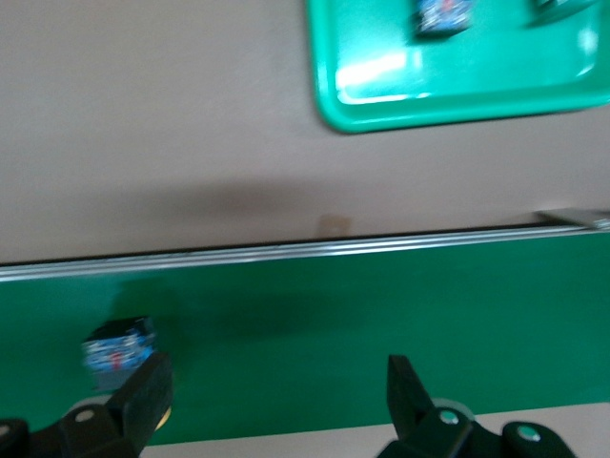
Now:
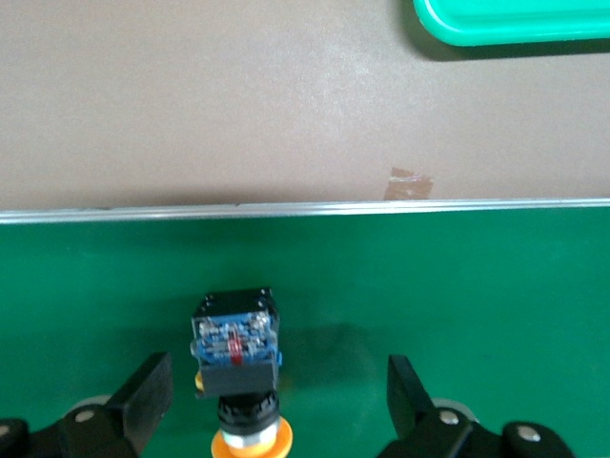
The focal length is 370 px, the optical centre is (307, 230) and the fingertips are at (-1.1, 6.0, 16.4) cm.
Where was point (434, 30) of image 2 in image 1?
[334, 122]
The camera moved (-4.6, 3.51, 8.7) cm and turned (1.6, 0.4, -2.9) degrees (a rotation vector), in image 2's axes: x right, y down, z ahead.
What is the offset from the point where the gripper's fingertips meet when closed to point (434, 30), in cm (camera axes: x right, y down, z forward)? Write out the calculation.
Same point in image 1: (334, 122)
Lens distortion: small
Corrected for the turn = (334, 122) rotated by (-1.6, -0.4, 2.9) degrees = (336, 135)
Shift in y = 135 − 30 = 105 px
Pixels from centre = 135 − 230 = -95 px
Depth = (focal length × move down − pixels from centre × move ahead) ÷ shift = (370 × 3.51 − (-95) × 8.7) ÷ 105 = (1298.7 − (-826.5)) ÷ 105 = 2125.2 ÷ 105 = 20.2 cm
Right of the camera = (x − centre x) × depth ÷ focal length = (434 − 307) × 20.2 ÷ 370 = 6.9 cm
Down from the camera = (y − centre y) × depth ÷ focal length = (30 − 230) × 20.2 ÷ 370 = -10.9 cm
Offset = (right, down, depth) − fingertips = (6.9, -10.9, 20.2) − (-1.1, 6.0, 16.4) = (8.0, -16.9, 3.8) cm
Between the fingers? no
